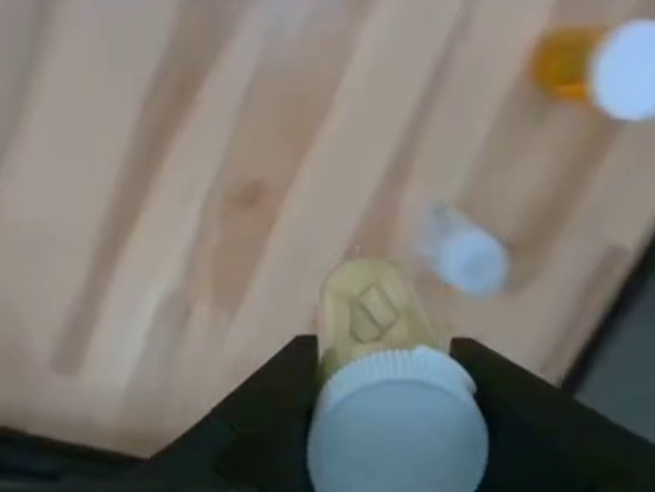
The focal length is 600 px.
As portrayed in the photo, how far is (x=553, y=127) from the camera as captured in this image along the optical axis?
13.63 inches

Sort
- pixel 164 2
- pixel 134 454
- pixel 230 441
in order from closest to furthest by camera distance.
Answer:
pixel 230 441 → pixel 164 2 → pixel 134 454

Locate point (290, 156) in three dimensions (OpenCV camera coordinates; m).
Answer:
(-0.020, -0.047, 0.319)

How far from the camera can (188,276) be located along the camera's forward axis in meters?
0.33

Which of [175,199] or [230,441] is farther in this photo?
[175,199]

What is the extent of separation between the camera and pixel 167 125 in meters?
0.30

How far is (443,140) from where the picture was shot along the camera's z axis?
33.5 cm

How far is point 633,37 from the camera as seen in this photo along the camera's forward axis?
269 millimetres

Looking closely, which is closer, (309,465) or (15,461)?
(309,465)

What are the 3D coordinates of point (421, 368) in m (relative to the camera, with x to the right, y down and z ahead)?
(0.013, 0.017, 0.081)

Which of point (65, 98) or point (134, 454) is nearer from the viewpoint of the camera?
point (65, 98)

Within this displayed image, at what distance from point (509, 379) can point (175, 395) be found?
30.3 cm

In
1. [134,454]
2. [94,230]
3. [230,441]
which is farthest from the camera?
[134,454]

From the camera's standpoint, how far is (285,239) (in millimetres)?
335

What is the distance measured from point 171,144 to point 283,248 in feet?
0.27

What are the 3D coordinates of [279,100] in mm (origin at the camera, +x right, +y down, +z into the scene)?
(-25, -75, 307)

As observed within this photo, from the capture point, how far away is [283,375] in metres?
0.09

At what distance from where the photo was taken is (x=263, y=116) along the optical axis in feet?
1.01

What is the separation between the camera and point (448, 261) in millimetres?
301

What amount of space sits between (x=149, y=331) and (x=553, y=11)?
0.932 feet

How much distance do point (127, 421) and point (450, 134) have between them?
9.97 inches

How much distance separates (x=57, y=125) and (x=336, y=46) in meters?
0.14

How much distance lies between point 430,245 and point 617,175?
0.13m
